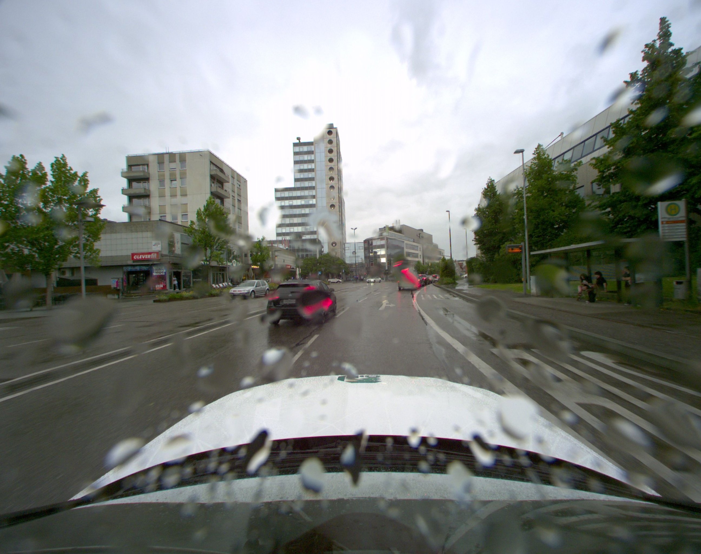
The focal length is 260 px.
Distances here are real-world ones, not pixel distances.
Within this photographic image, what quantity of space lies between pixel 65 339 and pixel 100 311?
341 inches

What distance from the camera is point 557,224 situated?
23.4 m

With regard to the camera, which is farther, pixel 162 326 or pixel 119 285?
pixel 119 285

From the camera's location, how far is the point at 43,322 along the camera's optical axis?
10.3m

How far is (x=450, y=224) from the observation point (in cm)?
4623

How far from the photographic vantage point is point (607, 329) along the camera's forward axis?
238 inches

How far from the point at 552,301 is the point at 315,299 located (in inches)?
425

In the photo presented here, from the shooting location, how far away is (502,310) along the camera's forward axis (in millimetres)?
10507

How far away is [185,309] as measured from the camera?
13537 millimetres

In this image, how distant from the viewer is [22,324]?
995cm

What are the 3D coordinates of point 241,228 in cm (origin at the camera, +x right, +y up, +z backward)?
(-2432, 980, -5579)

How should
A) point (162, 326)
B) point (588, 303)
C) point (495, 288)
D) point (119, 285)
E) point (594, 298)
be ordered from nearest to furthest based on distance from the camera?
point (162, 326) < point (588, 303) < point (594, 298) < point (495, 288) < point (119, 285)

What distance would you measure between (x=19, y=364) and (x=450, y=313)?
1106 centimetres

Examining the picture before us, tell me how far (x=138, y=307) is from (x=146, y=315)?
15.4 ft

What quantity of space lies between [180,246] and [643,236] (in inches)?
1506

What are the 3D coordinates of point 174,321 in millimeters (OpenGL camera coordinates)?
(-6658, -1671, -9654)

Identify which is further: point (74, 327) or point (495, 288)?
point (495, 288)

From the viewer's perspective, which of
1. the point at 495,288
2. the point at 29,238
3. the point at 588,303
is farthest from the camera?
the point at 495,288

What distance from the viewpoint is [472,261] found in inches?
1678

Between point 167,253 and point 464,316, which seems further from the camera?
point 167,253

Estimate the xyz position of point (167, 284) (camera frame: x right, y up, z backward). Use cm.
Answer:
(-2090, -105, -2924)

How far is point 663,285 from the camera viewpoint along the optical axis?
10791mm

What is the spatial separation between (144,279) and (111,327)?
85.6 feet
